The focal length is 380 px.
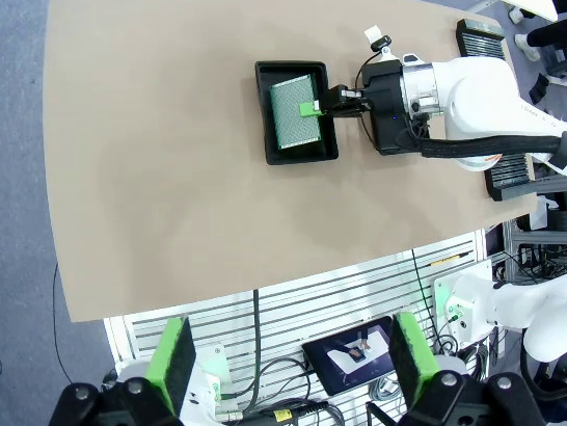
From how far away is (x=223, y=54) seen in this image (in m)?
0.64

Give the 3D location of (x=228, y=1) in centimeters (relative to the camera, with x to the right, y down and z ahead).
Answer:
(-10.7, -40.7, 63.7)

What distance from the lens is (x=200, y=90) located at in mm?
622

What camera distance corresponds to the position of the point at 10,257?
1.20m

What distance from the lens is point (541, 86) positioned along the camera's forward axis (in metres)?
2.12

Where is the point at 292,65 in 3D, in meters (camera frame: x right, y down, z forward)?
(0.015, -0.269, 0.651)

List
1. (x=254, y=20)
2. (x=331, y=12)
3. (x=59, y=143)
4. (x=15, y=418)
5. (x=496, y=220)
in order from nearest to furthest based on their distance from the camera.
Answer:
(x=59, y=143) → (x=254, y=20) → (x=331, y=12) → (x=496, y=220) → (x=15, y=418)

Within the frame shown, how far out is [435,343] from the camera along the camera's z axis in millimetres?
956

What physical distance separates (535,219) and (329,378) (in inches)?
68.63

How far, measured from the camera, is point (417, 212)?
2.549ft

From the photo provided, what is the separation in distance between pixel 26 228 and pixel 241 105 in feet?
3.67

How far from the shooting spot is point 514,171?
86.7 centimetres

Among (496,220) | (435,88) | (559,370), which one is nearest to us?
(435,88)

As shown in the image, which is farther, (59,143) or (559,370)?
(559,370)

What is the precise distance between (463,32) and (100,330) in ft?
5.27

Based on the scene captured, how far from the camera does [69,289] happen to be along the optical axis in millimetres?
546

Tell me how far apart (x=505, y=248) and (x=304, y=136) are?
1904 millimetres

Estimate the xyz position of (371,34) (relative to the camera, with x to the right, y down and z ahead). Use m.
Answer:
(0.143, -0.293, 0.556)

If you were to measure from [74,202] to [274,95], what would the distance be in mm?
395

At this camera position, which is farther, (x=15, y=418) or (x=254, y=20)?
(x=15, y=418)

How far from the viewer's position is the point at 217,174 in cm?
63.4

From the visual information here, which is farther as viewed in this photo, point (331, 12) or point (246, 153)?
point (331, 12)

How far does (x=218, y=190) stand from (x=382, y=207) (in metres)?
0.33
